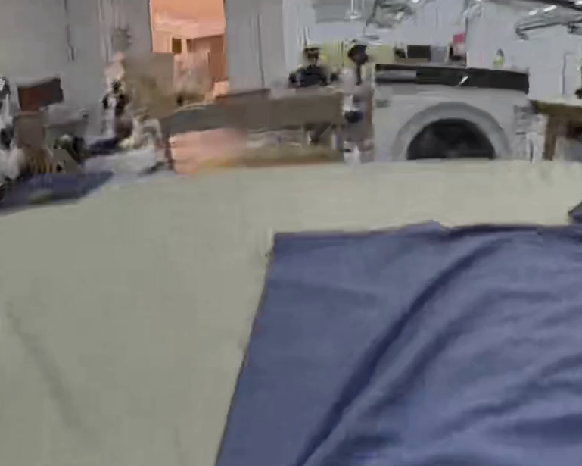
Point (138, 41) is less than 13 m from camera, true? yep
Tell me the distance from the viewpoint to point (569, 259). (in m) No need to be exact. roughly 0.45 m
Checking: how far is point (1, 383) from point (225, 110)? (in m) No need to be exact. roughly 1.41 m
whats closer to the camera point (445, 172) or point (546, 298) point (546, 298)
